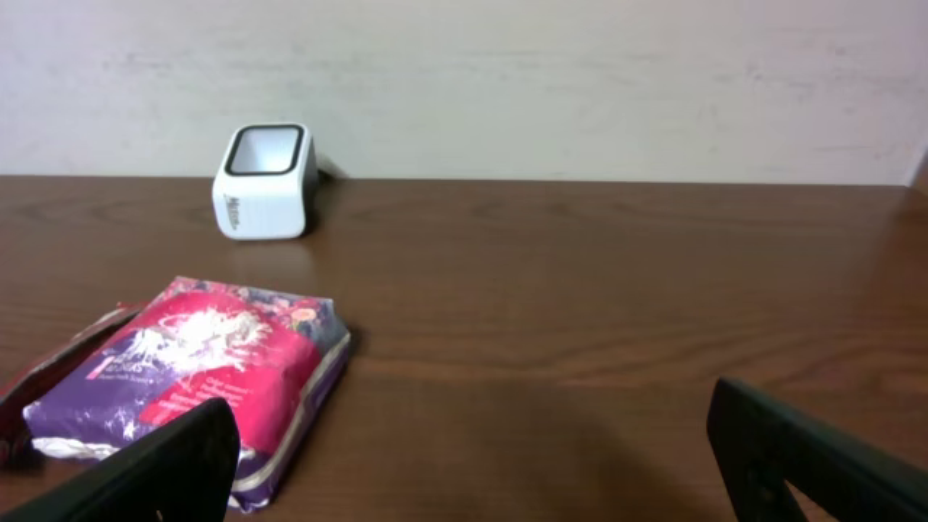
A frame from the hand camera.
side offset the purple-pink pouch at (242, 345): 122 mm left
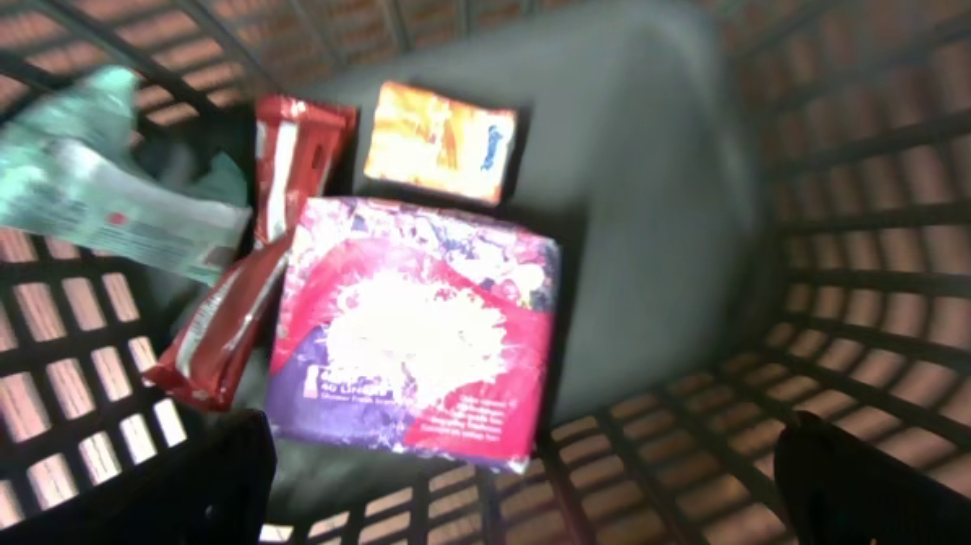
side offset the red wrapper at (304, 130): 118 mm left
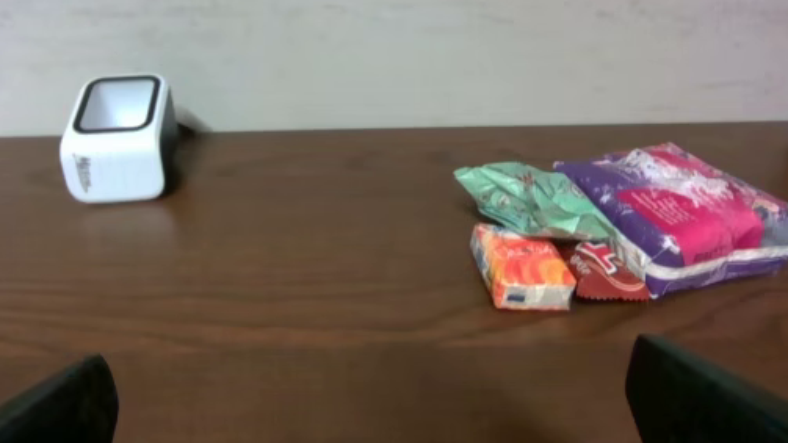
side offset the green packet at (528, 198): 123 mm right
